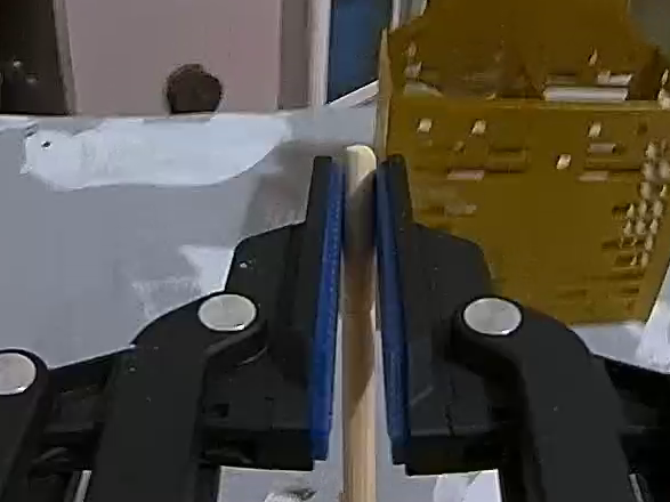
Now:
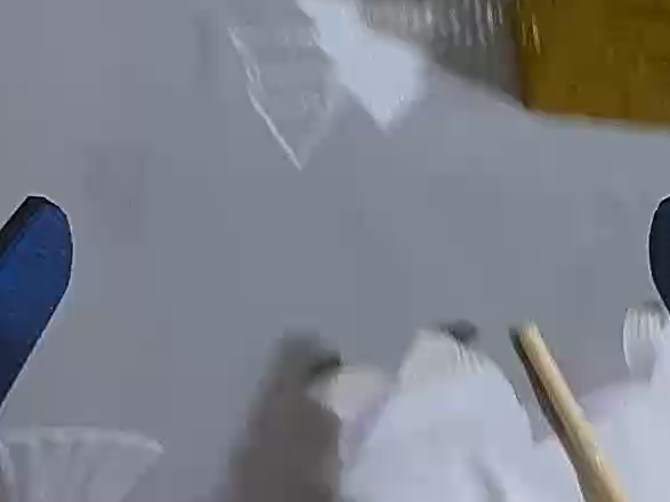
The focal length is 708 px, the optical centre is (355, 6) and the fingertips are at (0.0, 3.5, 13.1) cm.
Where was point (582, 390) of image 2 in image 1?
out of view
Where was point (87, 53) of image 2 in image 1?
[27, 296]
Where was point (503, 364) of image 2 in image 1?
out of view
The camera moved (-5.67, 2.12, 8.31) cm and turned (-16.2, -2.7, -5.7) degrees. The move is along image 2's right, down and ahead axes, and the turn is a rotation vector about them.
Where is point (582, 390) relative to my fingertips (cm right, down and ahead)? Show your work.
Same point in image 1: out of view, so can't triangulate
Estimated depth ~ 17.8 cm
Right of the camera ~ 6.7 cm
Down from the camera ~ 11.3 cm
Offset = (right, down, depth) - fingertips = (6.7, 11.3, 17.8) - (0.0, 3.5, 13.1) = (6.7, 7.8, 4.7) cm
Between the fingers? no
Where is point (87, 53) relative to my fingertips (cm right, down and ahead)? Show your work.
Same point in image 1: (27, 296)
Lens distortion: too large to triangulate
Estimated depth ~ 25.8 cm
Right of the camera ~ -10.3 cm
Down from the camera ~ 1.8 cm
Offset = (right, down, depth) - fingertips = (-10.3, 1.8, 25.8) - (0.0, 3.5, 13.1) = (-10.3, -1.7, 12.7) cm
Between the fingers? no
